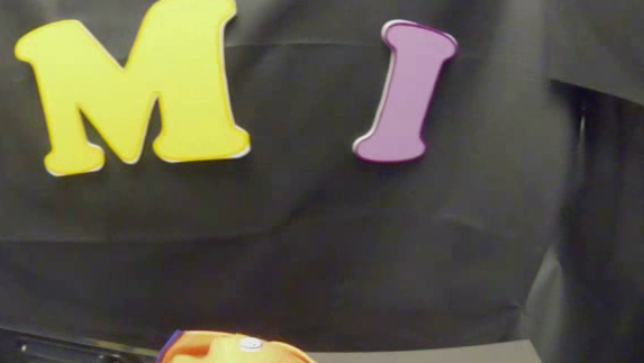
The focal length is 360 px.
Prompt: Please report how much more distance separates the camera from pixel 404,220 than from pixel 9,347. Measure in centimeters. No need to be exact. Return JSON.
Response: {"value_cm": 36}

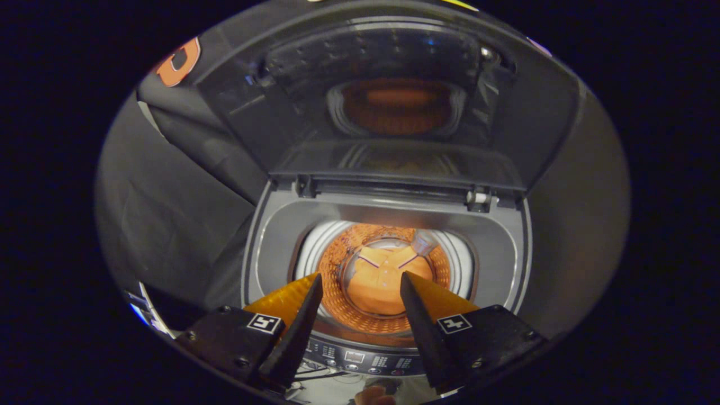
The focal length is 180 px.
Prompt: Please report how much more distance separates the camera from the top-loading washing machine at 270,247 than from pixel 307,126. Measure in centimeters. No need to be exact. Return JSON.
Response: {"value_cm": 8}

